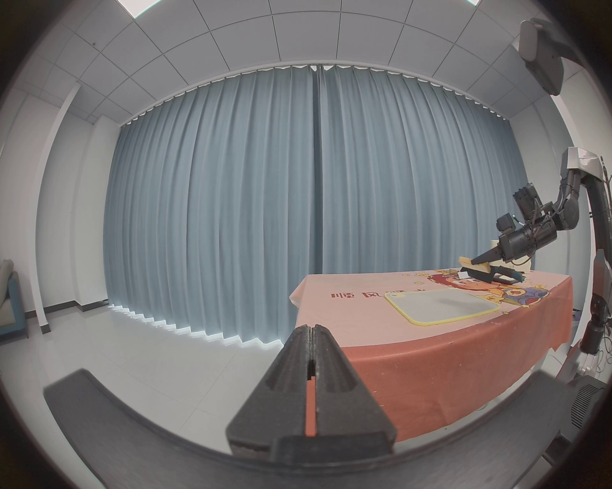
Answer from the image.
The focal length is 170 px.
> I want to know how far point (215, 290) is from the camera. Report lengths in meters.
It's about 1.320 meters away.
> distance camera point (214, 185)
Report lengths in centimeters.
Roughly 131.5 centimeters from the viewpoint.
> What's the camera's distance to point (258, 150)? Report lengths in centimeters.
Roughly 128.9 centimeters from the viewpoint.
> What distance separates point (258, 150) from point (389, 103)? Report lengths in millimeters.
That's roughly 1372 millimeters.
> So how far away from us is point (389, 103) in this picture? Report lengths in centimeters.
Estimated at 124.3 centimeters.
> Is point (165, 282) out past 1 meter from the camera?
Yes.
